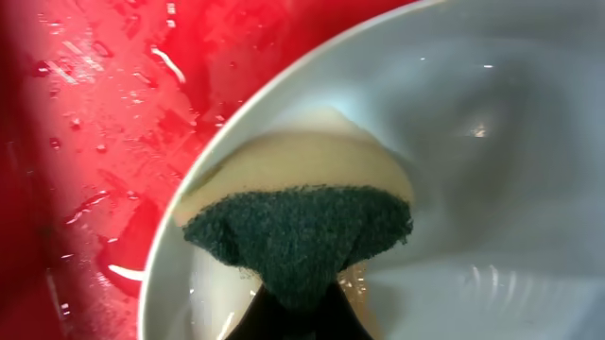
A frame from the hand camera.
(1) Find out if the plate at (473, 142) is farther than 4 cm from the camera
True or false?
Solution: True.
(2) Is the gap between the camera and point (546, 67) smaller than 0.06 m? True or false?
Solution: False.
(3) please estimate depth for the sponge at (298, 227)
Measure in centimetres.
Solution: 6.9 cm.
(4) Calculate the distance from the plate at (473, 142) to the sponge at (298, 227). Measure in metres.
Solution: 0.058 m.
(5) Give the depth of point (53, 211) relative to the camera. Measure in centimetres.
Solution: 8.6 cm.
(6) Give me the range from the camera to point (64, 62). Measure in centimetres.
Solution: 7.6 cm.
